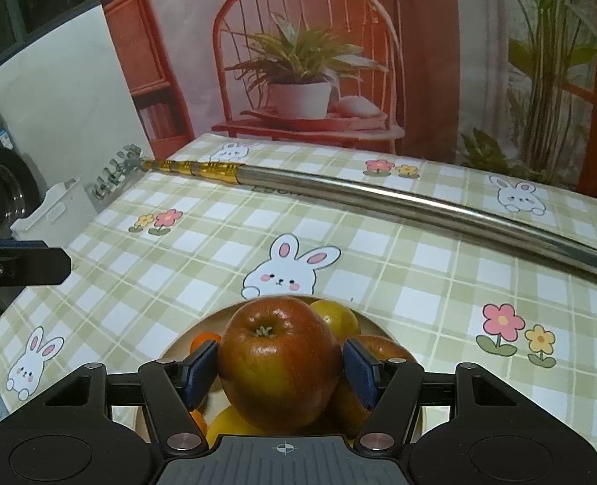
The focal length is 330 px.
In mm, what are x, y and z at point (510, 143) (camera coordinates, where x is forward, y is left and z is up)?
(531, -420, 202)

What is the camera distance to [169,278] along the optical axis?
1.099 ft

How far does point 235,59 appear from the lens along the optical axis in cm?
64.6

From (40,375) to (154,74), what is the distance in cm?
76.5

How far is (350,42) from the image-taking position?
1.770 feet

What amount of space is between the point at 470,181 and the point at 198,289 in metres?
0.368

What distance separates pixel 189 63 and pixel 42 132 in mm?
967

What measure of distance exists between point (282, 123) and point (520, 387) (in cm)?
68.5

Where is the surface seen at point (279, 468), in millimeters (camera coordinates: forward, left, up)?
(48, 3, -40)

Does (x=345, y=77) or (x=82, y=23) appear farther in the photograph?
(x=82, y=23)

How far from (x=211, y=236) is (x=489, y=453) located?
365mm

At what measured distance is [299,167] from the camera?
1.557 ft

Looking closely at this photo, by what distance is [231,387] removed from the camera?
0.378ft

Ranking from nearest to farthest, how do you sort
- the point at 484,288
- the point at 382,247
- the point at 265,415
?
the point at 265,415, the point at 484,288, the point at 382,247

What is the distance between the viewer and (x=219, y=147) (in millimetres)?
588

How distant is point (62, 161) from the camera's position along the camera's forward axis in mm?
1188

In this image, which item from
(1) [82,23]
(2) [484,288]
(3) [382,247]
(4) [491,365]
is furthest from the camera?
(1) [82,23]

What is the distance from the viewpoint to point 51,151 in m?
1.143

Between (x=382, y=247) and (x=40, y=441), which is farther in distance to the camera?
(x=382, y=247)

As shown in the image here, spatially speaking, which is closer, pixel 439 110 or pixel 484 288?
pixel 484 288

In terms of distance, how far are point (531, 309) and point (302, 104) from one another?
1.960 feet

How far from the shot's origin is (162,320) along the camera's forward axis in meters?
0.291

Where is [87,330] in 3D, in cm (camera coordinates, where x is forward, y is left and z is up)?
(29.2, 22.7, -9.1)
